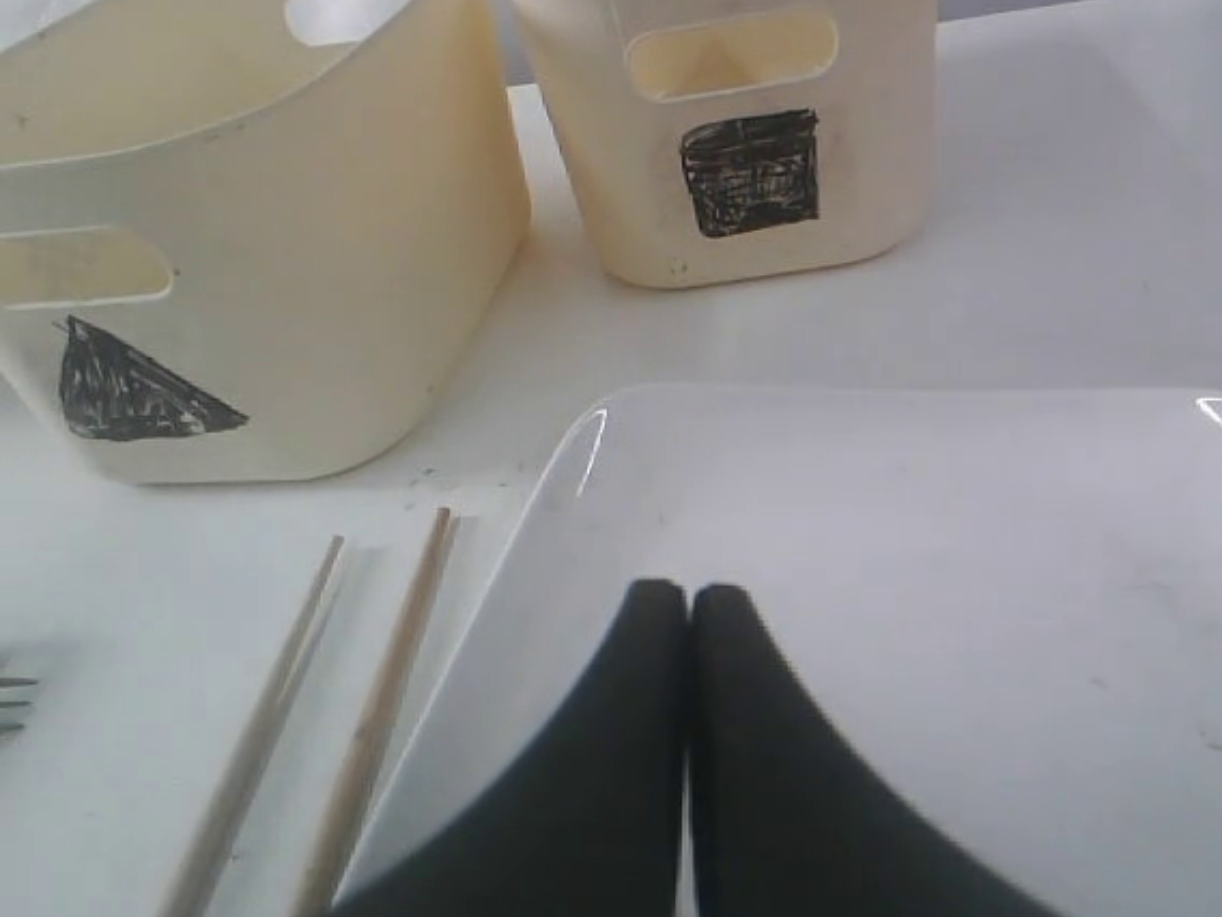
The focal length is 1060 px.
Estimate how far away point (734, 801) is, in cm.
7.3
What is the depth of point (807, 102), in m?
0.41
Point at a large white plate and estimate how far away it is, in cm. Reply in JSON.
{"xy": [969, 543], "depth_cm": 32.6}
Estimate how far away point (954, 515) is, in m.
0.34
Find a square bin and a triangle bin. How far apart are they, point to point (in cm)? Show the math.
Square bin: at (756, 91), depth ≈ 40.3 cm
Triangle bin: at (282, 265), depth ≈ 35.6 cm
Difference across the image ≈ 17.6 cm
Depth difference = 40.3 − 35.6 = 4.7 cm
Distance = √(difference across the image² + depth difference²) = √(17.6² + 4.7²) = 18.2 cm
